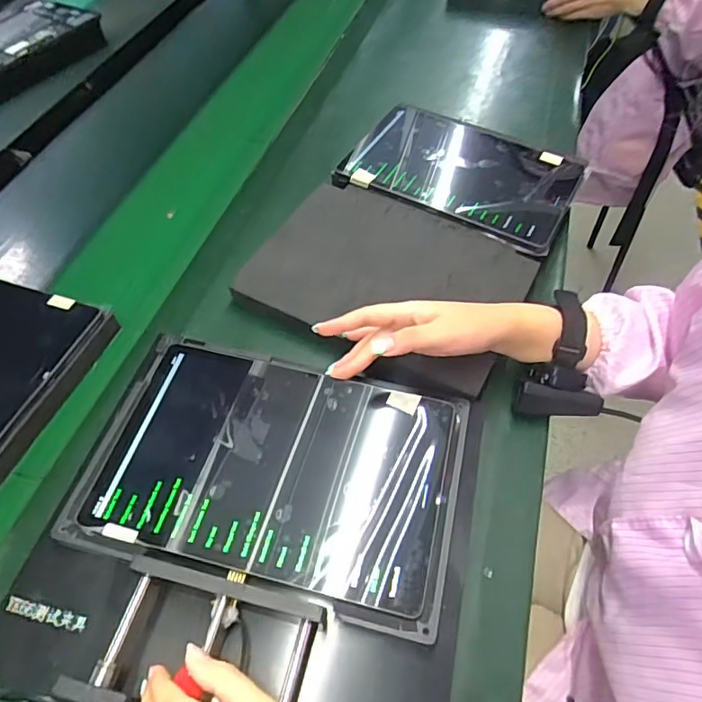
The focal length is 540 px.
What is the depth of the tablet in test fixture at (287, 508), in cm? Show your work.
Edge pixels: (86, 465), (450, 546)
Real span: about 28.6 cm
Span in the image = sqrt((450 - 86)^2 + (546 - 465)^2) = 373 px
Distance from the camera = focal length * real span / span in the image = 540 * 28.6 / 373 = 41.4 cm
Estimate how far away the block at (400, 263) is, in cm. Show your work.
Edge pixels: (257, 250), (494, 363)
Real span: about 26.6 cm
Span in the image = sqrt((494 - 257)^2 + (363 - 250)^2) = 263 px
Distance from the camera = focal length * real span / span in the image = 540 * 26.6 / 263 = 54.6 cm
